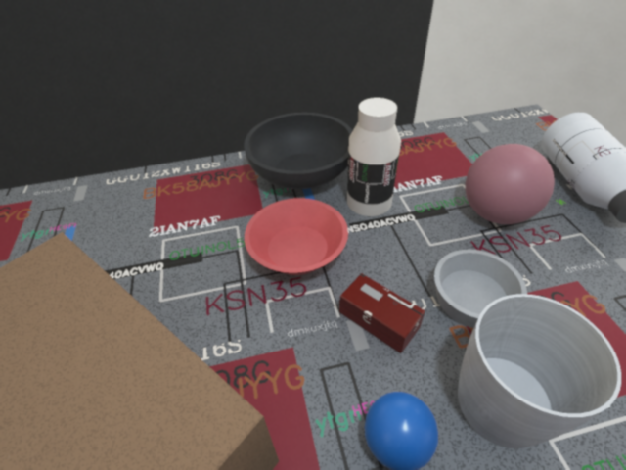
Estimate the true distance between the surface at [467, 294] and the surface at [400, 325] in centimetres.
about 7cm
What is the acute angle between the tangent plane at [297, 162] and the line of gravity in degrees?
about 90°
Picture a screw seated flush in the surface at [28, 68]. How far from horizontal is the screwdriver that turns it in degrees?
about 0°
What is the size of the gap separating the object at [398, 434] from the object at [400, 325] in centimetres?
about 4cm
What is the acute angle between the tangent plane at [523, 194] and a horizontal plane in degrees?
about 65°
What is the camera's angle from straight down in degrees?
about 44°
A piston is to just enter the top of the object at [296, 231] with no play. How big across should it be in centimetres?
about 8cm
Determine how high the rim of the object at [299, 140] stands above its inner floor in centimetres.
about 3cm
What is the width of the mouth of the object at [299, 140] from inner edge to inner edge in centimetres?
about 10cm
